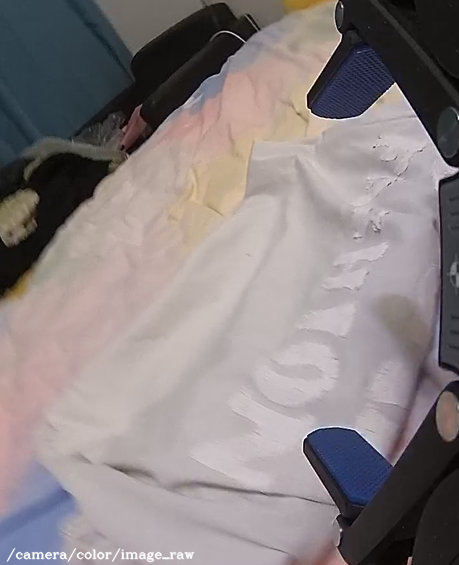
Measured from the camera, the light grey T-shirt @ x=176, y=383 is 30.7 centimetres away.
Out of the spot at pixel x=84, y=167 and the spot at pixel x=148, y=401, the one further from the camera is the spot at pixel x=84, y=167.
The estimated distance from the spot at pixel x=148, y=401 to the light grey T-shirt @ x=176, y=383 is 2.5 centimetres.
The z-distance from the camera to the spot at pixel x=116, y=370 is 34.0 centimetres.
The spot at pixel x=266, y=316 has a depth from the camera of 30.4 centimetres.
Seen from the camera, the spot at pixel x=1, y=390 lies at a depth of 45.9 centimetres.
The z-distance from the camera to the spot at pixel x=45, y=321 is 53.1 centimetres.
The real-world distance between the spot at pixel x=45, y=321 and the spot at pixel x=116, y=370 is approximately 23.2 centimetres.
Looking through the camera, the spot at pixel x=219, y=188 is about 55.0 centimetres away.
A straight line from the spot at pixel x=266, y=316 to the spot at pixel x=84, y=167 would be 122.6 centimetres long.
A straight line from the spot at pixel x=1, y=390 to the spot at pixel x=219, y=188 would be 33.2 centimetres long.
